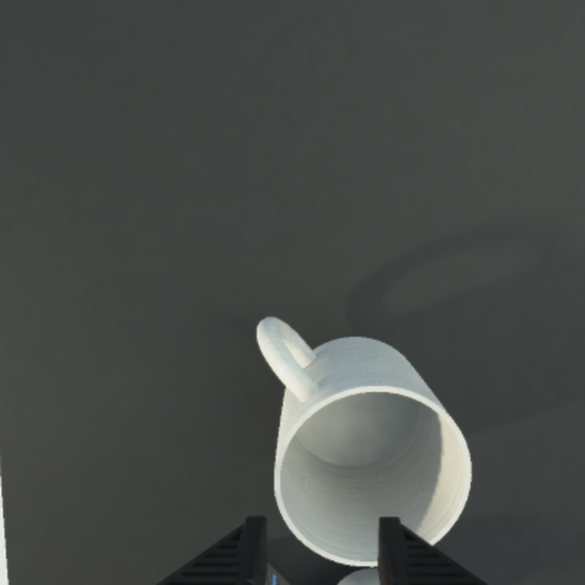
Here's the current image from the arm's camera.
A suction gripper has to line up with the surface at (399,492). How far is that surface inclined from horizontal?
89°

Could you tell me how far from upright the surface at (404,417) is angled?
90°

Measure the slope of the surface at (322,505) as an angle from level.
89°

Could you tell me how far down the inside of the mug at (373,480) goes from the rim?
8.1 centimetres

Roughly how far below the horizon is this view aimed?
81°

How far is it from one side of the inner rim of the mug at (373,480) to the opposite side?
7.5 centimetres

